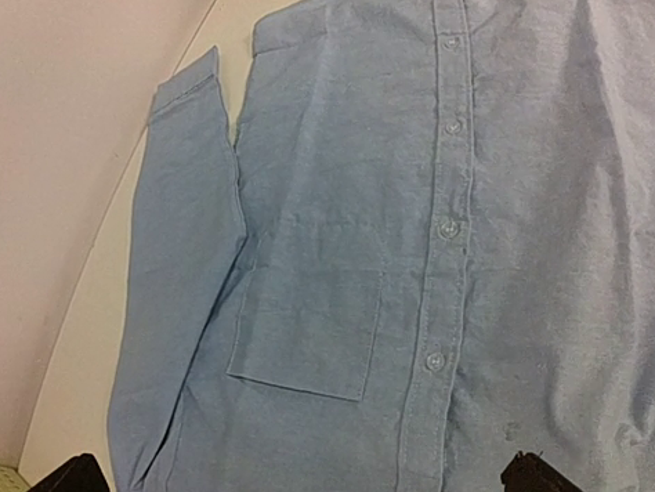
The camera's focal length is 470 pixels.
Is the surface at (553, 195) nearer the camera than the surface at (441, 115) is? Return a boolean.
True
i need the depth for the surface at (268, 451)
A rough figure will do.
The range from the camera to the surface at (268, 451) is 0.30 m.
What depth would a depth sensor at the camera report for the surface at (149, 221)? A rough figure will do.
The surface at (149, 221) sits 0.47 m from the camera.
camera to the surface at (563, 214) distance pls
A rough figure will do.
In camera coordinates, the surface at (563, 214) has a depth of 0.27 m.
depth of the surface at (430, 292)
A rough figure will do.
From the lens, the surface at (430, 292) is about 0.30 m away.
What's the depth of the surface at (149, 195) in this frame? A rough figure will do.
Along the camera's viewing axis, the surface at (149, 195) is 0.49 m out.
